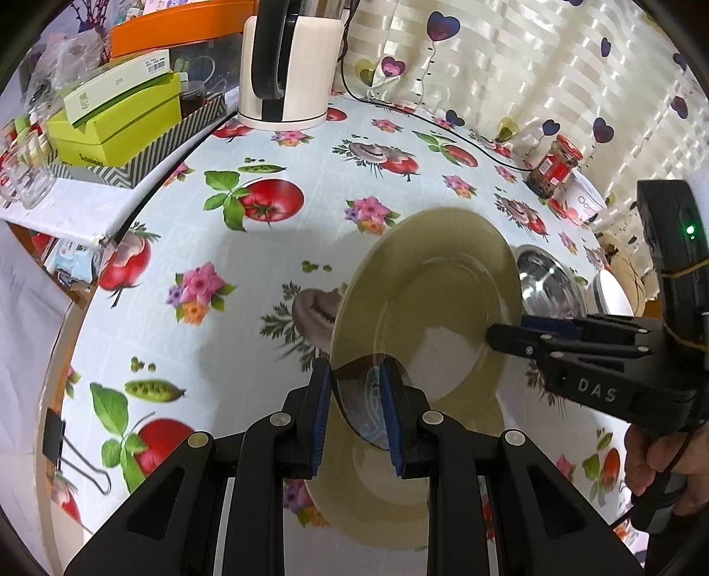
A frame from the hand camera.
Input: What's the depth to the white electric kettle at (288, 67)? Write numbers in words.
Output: Ten inches
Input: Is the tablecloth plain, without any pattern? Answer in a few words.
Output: No, it's patterned.
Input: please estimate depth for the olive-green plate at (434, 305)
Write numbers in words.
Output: Six inches
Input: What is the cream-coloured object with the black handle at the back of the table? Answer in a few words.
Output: An electric kettle
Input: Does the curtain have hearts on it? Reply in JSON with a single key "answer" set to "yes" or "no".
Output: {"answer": "yes"}
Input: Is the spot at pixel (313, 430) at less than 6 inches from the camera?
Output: Yes
